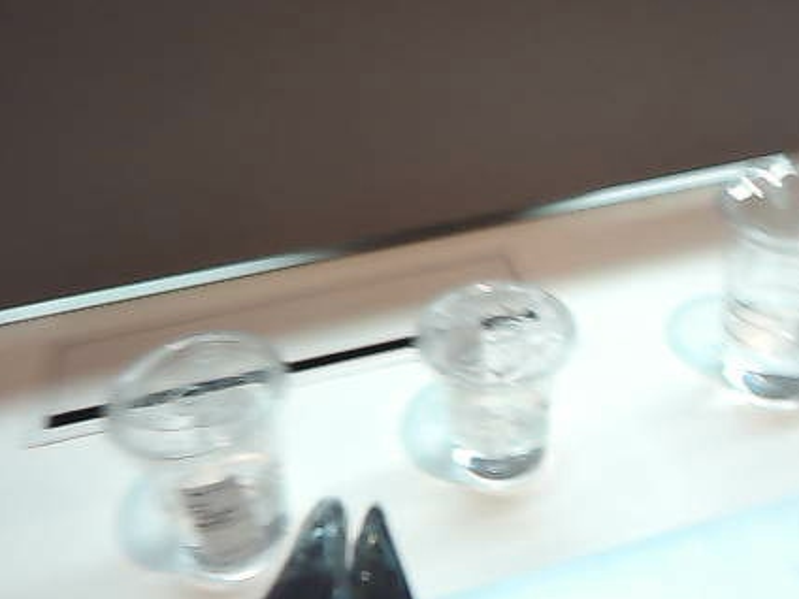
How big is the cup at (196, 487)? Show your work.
Real size ≈ 14.3 cm
Endpoints: (195, 336), (198, 577)
Size in pixels = √((198 - 195)² + (577 - 336)²) = 241 px
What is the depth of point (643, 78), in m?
0.73
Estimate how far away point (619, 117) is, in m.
0.75
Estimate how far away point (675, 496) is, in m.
0.53
